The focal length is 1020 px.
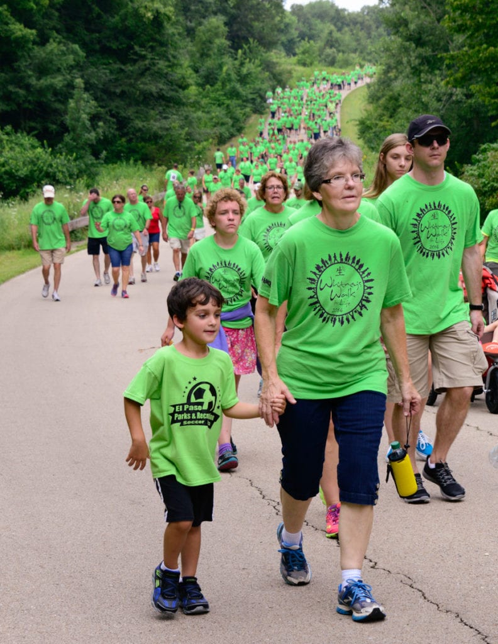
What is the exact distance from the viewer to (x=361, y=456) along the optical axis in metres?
4.55

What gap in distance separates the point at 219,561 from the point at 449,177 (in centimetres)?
268

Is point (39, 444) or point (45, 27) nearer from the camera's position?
point (39, 444)

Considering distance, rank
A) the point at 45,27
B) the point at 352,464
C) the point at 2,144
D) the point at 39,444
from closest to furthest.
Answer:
the point at 352,464, the point at 39,444, the point at 2,144, the point at 45,27

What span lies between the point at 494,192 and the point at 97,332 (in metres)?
10.0

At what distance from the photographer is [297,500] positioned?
4.86 metres

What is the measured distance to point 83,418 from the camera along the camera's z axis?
9180 mm

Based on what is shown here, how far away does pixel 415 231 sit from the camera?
6055 mm

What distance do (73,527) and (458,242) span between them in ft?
9.43

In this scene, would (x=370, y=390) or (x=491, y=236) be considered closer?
(x=370, y=390)

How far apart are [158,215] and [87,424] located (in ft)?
45.9

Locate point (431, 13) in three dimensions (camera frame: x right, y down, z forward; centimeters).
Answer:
(776, -1315, 4344)

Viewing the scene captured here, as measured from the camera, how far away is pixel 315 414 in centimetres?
470

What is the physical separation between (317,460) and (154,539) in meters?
1.51

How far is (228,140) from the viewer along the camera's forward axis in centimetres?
7781

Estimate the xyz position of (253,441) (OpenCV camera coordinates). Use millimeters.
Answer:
(33, 975, 8336)

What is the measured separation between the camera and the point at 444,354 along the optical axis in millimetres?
6273

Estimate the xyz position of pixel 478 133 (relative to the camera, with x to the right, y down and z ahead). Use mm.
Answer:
(8827, -7233, 39125)

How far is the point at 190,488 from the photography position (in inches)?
183

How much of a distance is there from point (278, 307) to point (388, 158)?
8.39 ft

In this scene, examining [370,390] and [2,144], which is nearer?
[370,390]

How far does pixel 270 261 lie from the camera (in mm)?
4719

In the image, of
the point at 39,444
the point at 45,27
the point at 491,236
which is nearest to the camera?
the point at 39,444
